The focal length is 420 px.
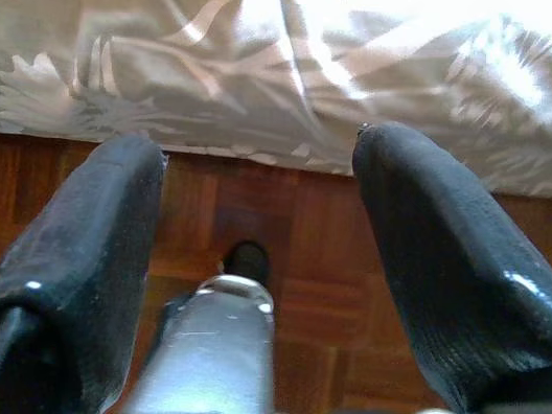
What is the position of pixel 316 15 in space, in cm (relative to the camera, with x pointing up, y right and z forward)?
(11.1, 2.3, 23.6)

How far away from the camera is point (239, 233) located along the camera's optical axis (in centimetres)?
68.0

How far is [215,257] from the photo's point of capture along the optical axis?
2.242ft

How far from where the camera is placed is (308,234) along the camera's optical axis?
2.239 feet

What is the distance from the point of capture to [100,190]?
66mm

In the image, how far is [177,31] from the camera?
233 mm

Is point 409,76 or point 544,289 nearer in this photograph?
point 544,289

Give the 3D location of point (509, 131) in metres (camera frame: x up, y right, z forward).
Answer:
(0.050, 0.152, 0.274)

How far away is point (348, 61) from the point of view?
245 millimetres

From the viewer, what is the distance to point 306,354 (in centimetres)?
70.1

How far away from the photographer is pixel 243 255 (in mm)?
666

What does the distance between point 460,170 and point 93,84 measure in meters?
0.246

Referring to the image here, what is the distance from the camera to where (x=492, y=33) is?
0.241 metres

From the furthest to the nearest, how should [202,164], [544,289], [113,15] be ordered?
[202,164], [113,15], [544,289]

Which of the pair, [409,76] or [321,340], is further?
[321,340]

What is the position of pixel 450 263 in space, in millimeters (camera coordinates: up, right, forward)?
(-9, 26, 64)

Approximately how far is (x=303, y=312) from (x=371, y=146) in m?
0.629

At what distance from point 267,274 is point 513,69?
49.6 cm

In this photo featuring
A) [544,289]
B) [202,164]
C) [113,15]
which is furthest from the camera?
[202,164]

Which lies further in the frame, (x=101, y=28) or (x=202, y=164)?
(x=202, y=164)

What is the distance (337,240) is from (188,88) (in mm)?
475

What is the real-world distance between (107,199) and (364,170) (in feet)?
0.188

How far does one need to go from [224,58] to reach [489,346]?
0.218 m
